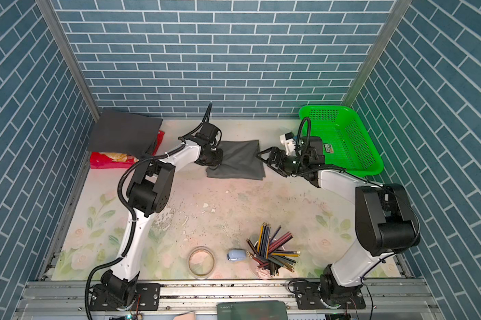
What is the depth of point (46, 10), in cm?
84.7
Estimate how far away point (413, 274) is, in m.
0.834
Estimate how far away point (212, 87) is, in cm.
113.1
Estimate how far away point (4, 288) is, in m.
0.692
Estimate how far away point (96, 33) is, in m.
0.937
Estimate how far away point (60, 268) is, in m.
0.807
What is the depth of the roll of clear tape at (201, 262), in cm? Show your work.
Actual size ≈ 9.1 cm
Opposite edges: (187, 262), (215, 262)
Size in pixels = 215 − 187 = 28 px
Focal length ≈ 250 px
Distance = focal length × actual size ÷ size in pixels = 250 × 9.1 ÷ 28 = 81.2 cm
